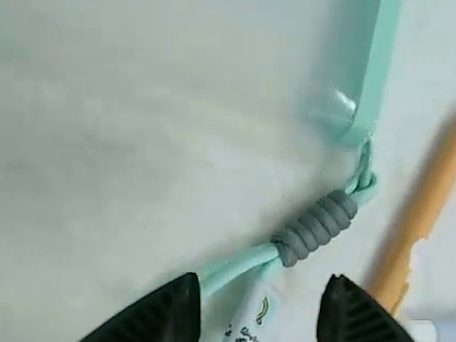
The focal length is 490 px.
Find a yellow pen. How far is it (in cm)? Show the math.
Pixel: (424, 215)
Edge pixels: (409, 195), (442, 210)
Apparent span = √((442 − 409)² + (210 − 195)²) = 36 px
Actual span ≈ 1.5 cm
Distance from the camera = focal length × actual span / apparent span = 490 × 1.5 / 36 = 20.4 cm
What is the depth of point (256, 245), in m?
0.21
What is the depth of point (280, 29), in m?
0.21
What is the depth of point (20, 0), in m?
0.20
